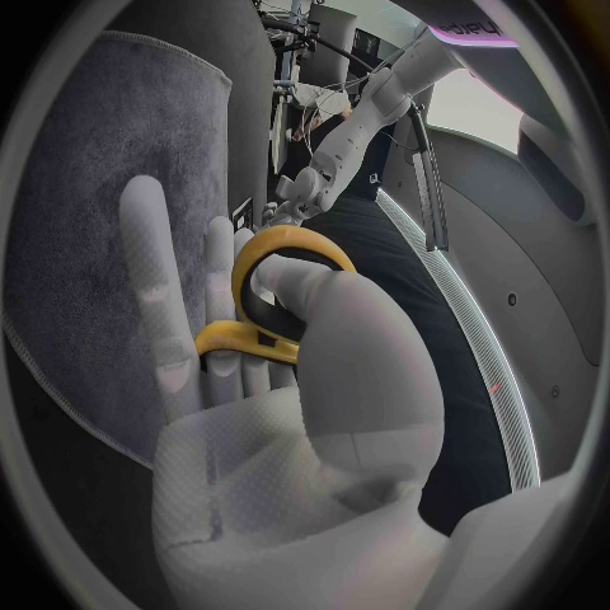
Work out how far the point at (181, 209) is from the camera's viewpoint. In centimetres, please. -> approximately 15.2cm
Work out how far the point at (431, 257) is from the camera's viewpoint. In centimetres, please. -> approximately 142.7cm
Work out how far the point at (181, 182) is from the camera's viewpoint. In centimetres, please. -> approximately 14.1cm
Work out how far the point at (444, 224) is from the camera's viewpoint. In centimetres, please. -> approximately 52.1cm
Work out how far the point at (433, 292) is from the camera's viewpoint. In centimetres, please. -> approximately 132.7cm
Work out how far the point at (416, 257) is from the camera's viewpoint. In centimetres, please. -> approximately 161.2cm
